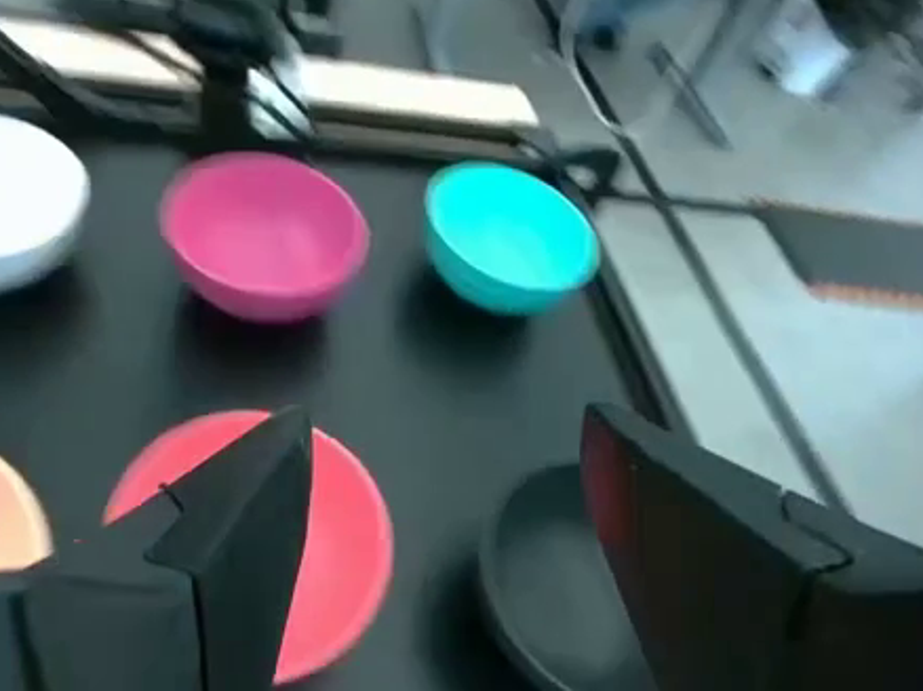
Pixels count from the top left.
The red bowl near <350, 540>: left or right of the hand?
Left

Estimate depth: the red bowl near <350, 540>.
15.7 inches

In the wrist-mounted camera's frame, is an up or a down shift needed to point at the red bowl near <350, 540>?
Down

